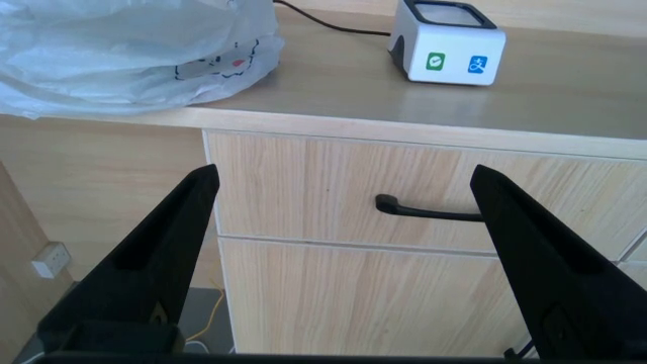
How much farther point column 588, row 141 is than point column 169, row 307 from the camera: 193 mm.
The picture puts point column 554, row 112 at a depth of 313 mm.
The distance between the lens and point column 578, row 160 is 290 mm.
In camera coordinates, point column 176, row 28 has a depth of 205 mm.
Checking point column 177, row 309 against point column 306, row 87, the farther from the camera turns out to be point column 306, row 87.
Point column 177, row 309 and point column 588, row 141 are 337 mm apart.
